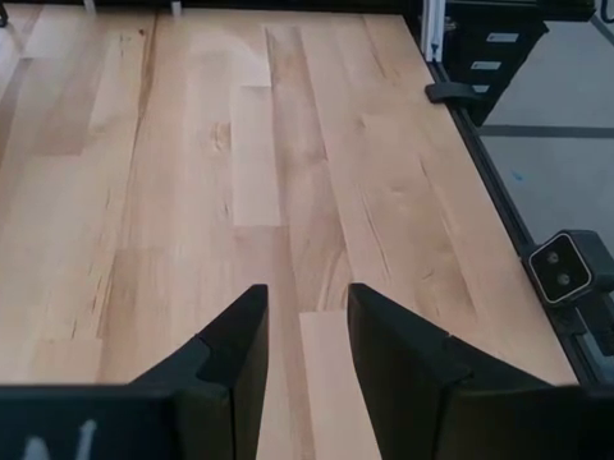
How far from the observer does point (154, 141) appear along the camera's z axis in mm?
387

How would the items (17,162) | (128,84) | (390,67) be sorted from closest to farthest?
(17,162) → (128,84) → (390,67)

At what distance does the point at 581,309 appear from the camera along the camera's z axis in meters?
0.313

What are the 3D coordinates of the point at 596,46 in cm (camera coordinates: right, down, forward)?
(156.3, -99.6, 237.3)

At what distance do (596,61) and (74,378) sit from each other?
2787 millimetres

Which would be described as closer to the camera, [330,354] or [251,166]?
[330,354]

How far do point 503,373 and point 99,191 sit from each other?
13.98 inches

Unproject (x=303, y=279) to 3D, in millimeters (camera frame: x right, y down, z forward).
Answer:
(-3, 38, 324)

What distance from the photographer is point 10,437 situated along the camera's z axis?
0.033 meters

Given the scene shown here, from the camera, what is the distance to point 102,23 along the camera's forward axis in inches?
19.31

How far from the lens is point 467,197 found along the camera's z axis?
0.401 metres

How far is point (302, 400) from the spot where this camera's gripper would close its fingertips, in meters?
0.186

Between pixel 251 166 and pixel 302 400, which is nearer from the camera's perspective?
pixel 302 400

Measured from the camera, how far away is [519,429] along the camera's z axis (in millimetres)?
45

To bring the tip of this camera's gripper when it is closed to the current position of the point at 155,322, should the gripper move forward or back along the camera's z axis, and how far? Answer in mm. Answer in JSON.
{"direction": "forward", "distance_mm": 176}

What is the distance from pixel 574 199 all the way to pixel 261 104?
1.601m

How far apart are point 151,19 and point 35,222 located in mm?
323

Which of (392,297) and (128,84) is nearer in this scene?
(392,297)

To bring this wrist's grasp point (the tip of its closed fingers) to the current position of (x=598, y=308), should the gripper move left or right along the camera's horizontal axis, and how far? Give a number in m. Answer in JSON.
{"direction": "right", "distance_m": 0.203}

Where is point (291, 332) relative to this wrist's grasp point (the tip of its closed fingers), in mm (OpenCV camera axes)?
(-13, 54, 188)

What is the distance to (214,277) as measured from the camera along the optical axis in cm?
31.3

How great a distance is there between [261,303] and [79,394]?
0.194 ft

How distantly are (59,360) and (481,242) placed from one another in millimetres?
343

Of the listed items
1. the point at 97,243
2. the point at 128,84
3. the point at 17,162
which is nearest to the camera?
the point at 97,243

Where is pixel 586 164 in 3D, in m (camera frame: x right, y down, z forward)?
(1.132, -0.268, 1.774)

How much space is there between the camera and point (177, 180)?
0.363 m

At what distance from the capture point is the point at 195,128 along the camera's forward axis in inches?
15.93
